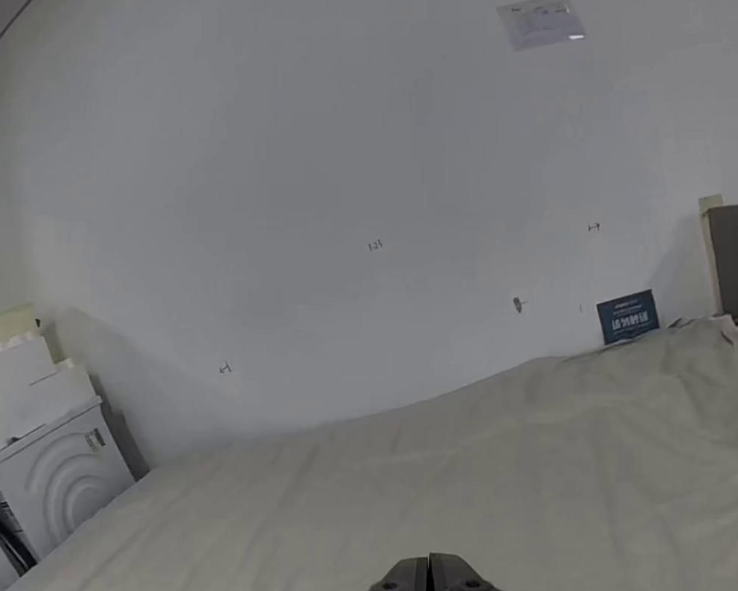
<question>Which is nearest the camera out of the point at 595,352 and the point at 347,373? Format: JSON</question>
<answer>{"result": "point at 595,352"}</answer>
<question>Estimate the distance between the camera and the point at 133,270. Measure in m. Format: JSON</question>
<answer>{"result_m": 1.46}</answer>
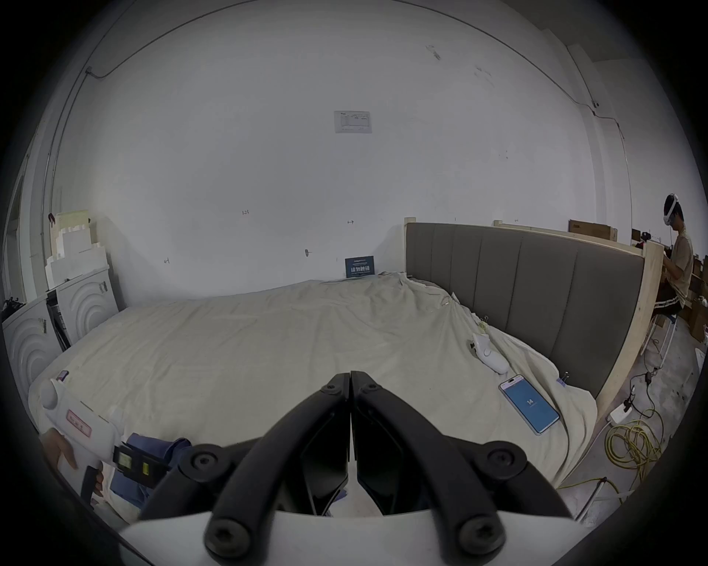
<question>Which is nearest the camera out of the point at 445,227 and the point at 405,109? Format: JSON</question>
<answer>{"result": "point at 445,227"}</answer>
<question>Estimate the distance between the camera and the point at 378,371. Measure in m. Format: JSON</question>
<answer>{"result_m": 0.45}</answer>
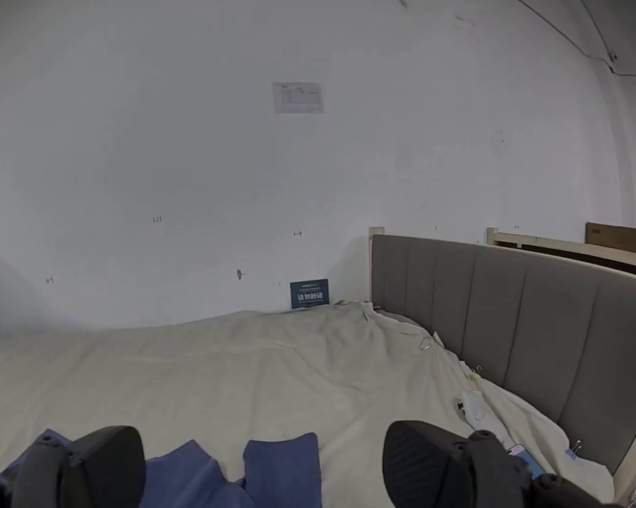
<question>Which is nearest the camera out of the point at 452,311 and the point at 342,128? Format: JSON</question>
<answer>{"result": "point at 452,311"}</answer>
<question>Estimate the distance between the camera and the point at 310,352. Measure in m. Format: JSON</question>
<answer>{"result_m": 0.75}</answer>
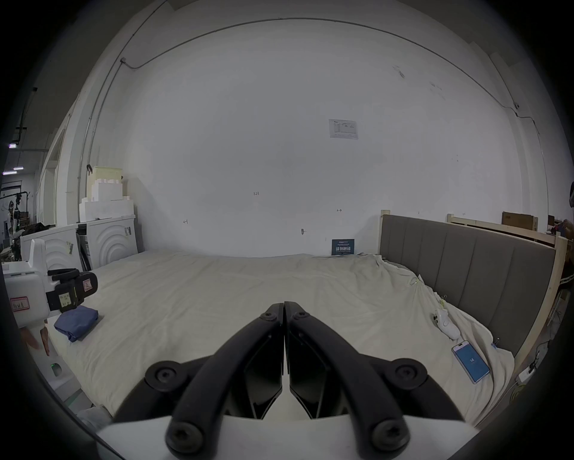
<question>Which is nearest the camera out of the point at 404,290 and the point at 266,139? Format: JSON</question>
<answer>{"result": "point at 404,290"}</answer>
<question>Estimate the distance between the camera and the point at 140,183. Measure in m. Format: JSON</question>
<answer>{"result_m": 1.25}</answer>
